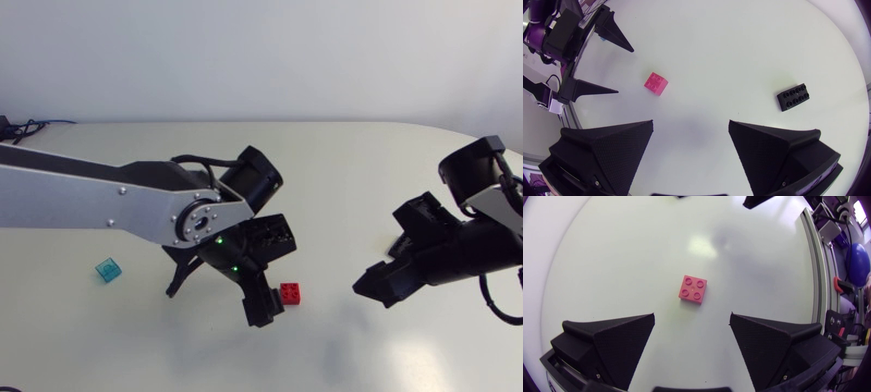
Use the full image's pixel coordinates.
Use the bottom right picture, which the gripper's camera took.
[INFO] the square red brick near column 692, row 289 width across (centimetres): 3
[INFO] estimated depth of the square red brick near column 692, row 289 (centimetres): 16
